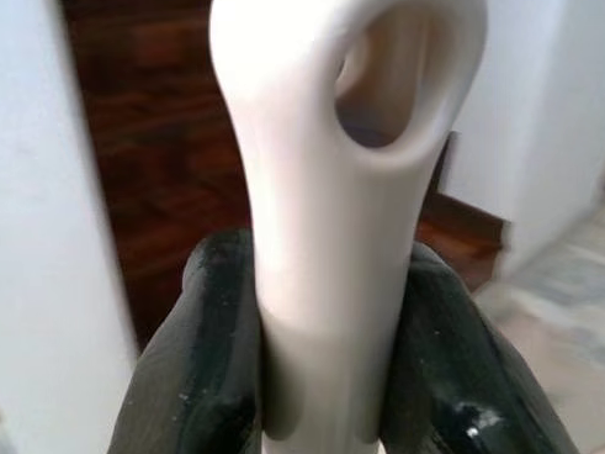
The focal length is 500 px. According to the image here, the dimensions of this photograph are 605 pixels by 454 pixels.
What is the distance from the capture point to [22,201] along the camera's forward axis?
420 mm

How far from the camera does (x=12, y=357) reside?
1.554 ft

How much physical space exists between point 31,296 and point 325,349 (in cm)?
47.3

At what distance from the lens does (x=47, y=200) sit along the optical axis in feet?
1.422

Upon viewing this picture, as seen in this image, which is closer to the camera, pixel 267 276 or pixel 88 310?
pixel 267 276

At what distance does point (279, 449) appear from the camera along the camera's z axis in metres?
0.079

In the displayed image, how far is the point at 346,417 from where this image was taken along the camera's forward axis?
0.243 feet

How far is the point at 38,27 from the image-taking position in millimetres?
374

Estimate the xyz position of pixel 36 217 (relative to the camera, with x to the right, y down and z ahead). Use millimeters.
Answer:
(-236, -8, 433)

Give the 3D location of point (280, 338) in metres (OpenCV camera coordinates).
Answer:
(-0.003, 0.015, 0.067)

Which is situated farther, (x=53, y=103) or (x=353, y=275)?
(x=53, y=103)

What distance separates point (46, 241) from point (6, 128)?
109 mm

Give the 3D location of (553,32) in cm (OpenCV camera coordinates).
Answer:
(46.9, -36.3, 95.2)

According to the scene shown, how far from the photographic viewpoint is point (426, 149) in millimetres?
61

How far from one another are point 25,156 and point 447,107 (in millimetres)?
427

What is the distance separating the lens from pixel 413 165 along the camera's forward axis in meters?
0.060

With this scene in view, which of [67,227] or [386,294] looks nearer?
[386,294]

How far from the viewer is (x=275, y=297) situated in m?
0.065

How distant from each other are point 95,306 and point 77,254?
6.7 centimetres

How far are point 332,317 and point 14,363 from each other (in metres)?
0.516
